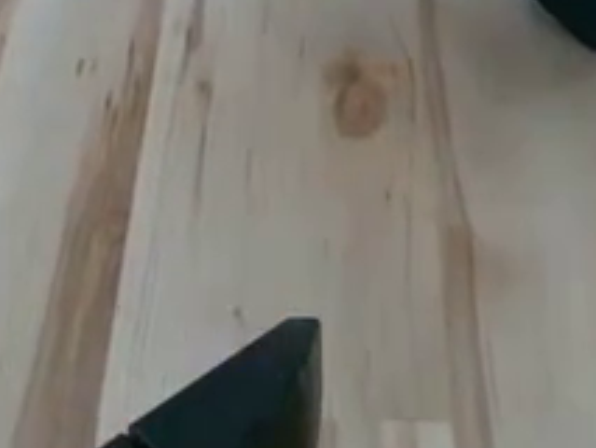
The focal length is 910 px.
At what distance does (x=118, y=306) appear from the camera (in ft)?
0.804

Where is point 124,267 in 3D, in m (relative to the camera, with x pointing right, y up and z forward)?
(-0.046, -0.012, 0.252)

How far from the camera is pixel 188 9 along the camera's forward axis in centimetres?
31.4

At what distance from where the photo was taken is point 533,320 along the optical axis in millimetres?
260

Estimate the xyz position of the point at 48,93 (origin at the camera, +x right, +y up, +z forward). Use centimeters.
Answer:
(-7.4, 3.9, 28.4)

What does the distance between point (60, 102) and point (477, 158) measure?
131 millimetres

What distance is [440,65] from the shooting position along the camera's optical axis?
1.039 ft

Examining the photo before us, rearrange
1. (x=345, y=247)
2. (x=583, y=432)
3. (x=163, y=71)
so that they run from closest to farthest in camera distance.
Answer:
(x=583, y=432) → (x=345, y=247) → (x=163, y=71)

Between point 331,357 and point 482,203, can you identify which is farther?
point 482,203

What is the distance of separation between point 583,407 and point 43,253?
0.153 m

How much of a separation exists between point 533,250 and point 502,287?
19 mm

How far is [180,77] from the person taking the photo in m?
0.296

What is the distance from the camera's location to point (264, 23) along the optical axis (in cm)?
31.5

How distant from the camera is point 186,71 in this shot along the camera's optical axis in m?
0.298

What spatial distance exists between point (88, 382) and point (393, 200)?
10.4 cm

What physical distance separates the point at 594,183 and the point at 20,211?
0.584 ft

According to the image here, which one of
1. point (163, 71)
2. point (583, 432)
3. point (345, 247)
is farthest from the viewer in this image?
point (163, 71)

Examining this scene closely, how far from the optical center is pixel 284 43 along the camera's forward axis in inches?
12.25

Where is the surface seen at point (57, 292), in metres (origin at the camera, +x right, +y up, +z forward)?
(-0.061, -0.018, 0.245)

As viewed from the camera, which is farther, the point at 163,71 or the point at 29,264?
the point at 163,71

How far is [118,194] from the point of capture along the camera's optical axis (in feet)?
0.873

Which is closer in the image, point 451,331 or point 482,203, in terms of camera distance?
point 451,331

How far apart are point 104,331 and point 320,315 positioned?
2.22 inches
